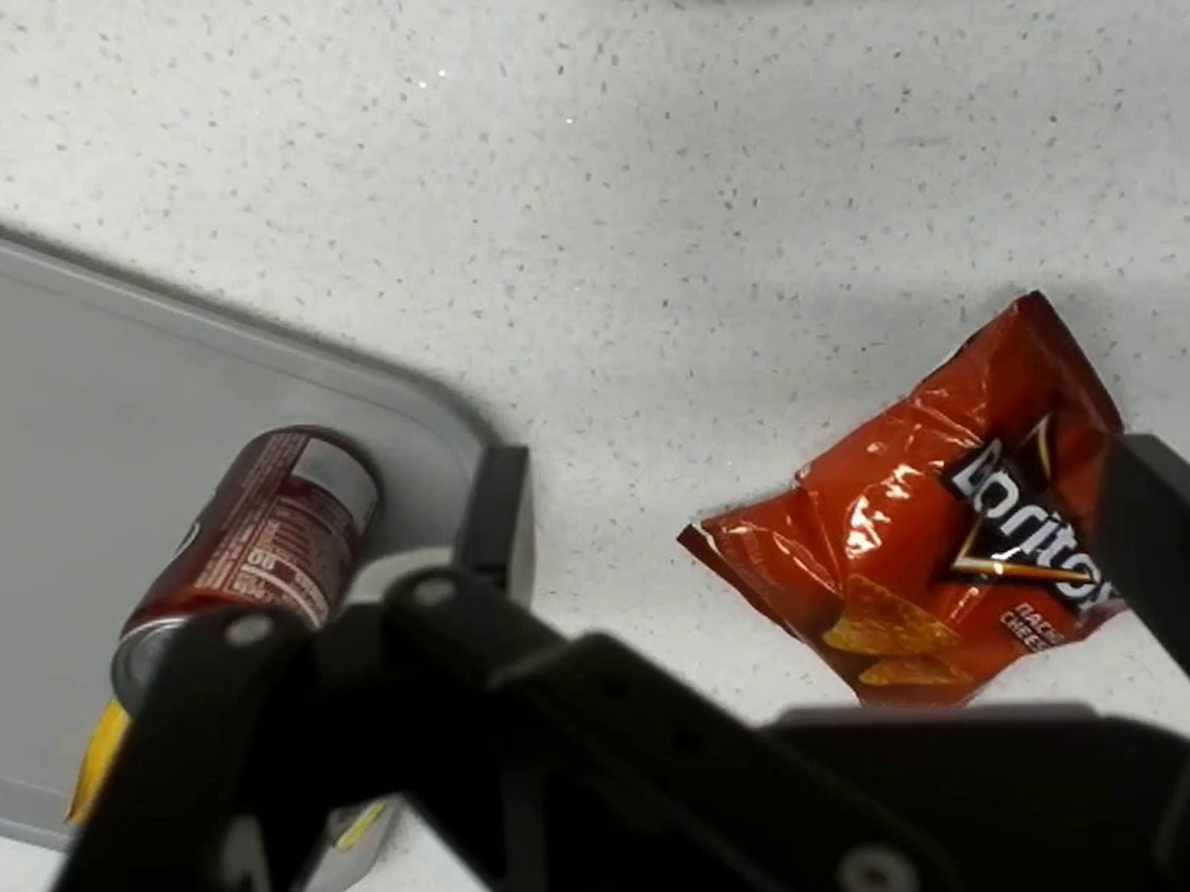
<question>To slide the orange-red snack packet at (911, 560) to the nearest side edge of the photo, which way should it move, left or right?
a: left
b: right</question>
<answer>b</answer>
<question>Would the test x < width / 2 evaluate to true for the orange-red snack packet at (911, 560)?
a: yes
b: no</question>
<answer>b</answer>
